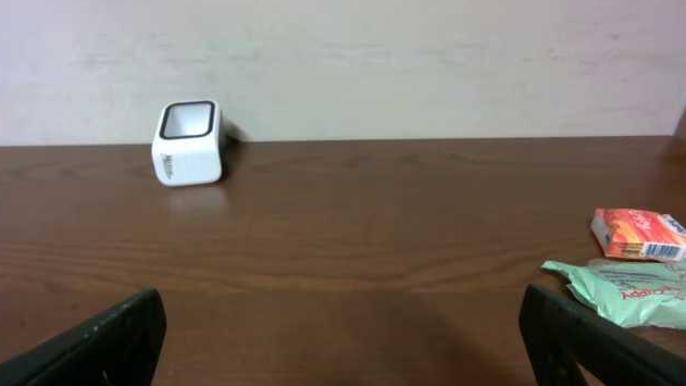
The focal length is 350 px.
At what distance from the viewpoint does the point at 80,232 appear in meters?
0.406

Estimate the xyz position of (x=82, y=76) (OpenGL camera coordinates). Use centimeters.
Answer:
(-43.4, 19.3, -57.3)

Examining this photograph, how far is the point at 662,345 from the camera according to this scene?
0.269m

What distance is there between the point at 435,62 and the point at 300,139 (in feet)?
0.846

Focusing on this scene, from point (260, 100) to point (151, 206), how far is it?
247 millimetres

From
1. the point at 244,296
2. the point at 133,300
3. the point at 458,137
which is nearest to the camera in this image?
the point at 133,300

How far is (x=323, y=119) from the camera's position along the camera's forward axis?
60.7 cm

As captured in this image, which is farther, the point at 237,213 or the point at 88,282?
the point at 237,213

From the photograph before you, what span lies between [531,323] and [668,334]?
11.23 inches

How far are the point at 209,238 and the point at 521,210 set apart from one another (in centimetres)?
36.7

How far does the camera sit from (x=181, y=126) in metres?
0.482

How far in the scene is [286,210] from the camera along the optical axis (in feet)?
1.431

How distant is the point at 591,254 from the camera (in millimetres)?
355

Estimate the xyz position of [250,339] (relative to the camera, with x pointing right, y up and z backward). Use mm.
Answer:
(-74, -117, -280)

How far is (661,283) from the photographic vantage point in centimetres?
30.8

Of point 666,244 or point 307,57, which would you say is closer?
point 666,244

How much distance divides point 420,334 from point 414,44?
0.432 meters

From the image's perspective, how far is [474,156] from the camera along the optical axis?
55.5 centimetres

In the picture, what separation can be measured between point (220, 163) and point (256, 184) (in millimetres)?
56

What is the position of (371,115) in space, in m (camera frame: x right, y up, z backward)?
(0.048, 0.132, -0.602)

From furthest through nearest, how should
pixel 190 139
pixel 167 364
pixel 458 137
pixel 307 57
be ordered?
pixel 458 137 > pixel 307 57 > pixel 190 139 > pixel 167 364

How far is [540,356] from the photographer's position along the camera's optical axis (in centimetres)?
8.9

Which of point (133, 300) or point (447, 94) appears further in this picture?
point (447, 94)
